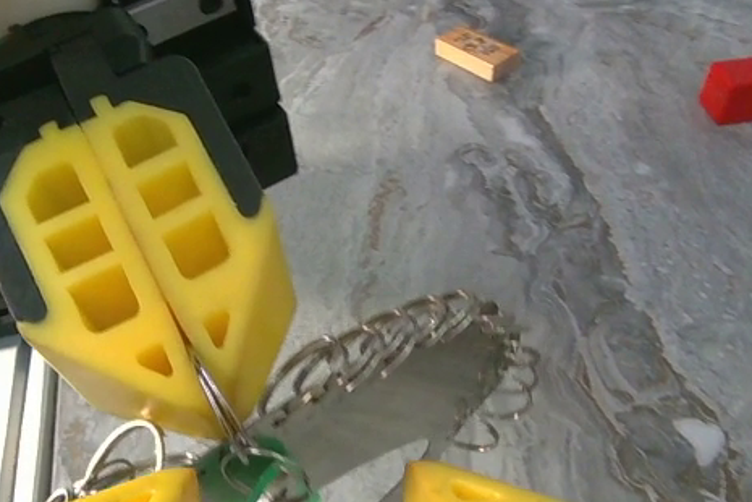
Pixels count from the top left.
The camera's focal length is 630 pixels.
Which half, bottom or top, does the metal strip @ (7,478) occupy after the frame is given a three-quarter turn anticlockwise?
Top.
Poking the metal strip so it moves away from the image's vertical centre line: left or right side?
Right.
